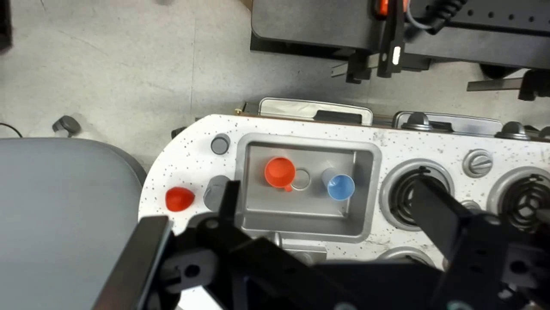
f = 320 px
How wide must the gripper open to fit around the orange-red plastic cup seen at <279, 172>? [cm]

5.8

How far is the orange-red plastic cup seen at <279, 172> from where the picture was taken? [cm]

57.0

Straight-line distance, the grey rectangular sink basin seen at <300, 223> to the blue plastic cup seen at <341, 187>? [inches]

4.2

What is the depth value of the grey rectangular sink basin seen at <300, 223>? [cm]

59.4

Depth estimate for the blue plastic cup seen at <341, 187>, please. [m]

0.553

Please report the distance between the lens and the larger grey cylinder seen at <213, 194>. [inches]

19.3

